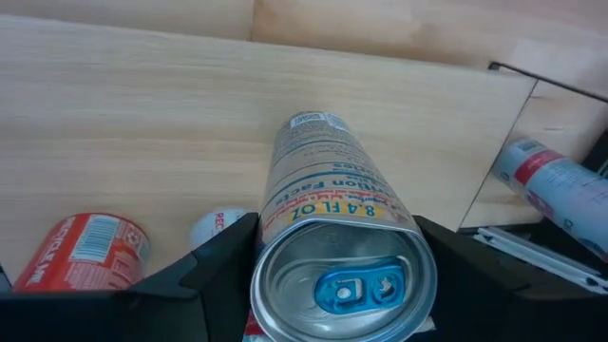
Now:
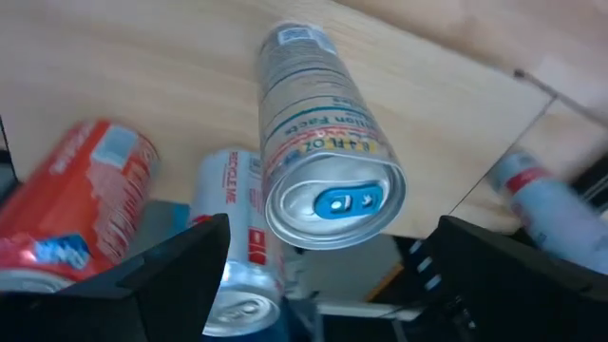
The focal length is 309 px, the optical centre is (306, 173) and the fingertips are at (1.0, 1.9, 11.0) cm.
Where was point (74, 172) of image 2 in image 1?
[53, 279]
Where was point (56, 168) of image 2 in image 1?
[33, 279]
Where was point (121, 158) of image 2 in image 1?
[102, 249]
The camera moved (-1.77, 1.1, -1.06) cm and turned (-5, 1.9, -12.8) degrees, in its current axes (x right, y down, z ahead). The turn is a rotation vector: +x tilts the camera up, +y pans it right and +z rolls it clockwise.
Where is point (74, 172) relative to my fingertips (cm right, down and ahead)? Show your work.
In image 1: (53, 279)
Lens distortion: small
With the camera's turn undone = (53, 279) rotated by (5, -1.9, 12.8) degrees = (26, 193)
Parallax in x = 26 - 74 = -48 px
Pixels from centre = 26 - 306 = -280 px
Depth = (focal length * move right - pixels from centre * move ahead) / parallax = (309 * (-1.77) - (-280) * (-1.06)) / (-48) = (-546.93 - 296.8) / (-48) = -843.73 / (-48) = 17.6 cm
Right of the camera ≈ -13.4 cm
Down from the camera ≈ -0.1 cm
Offset = (right, down, depth) - fingertips = (-13.4, -0.1, 17.6) - (1.0, 1.9, 11.0) = (-14.4, -2.0, 6.6) cm
Between the fingers? no
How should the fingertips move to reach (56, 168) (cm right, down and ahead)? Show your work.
In image 1: (33, 279)
Lens distortion: small
With the camera's turn undone = (33, 279) rotated by (5, -1.9, 12.8) degrees = (5, 188)
Parallax in x = 5 - 56 = -51 px
Pixels from centre = 5 - 306 = -301 px
Depth = (focal length * move right - pixels from centre * move ahead) / parallax = (309 * (-1.77) - (-301) * (-1.06)) / (-51) = (-546.93 - 319.06) / (-51) = -865.99 / (-51) = 17.0 cm
Right of the camera ≈ -14.0 cm
Down from the camera ≈ -0.3 cm
Offset = (right, down, depth) - fingertips = (-14.0, -0.3, 17.0) - (1.0, 1.9, 11.0) = (-15.0, -2.2, 6.0) cm
Between the fingers? no
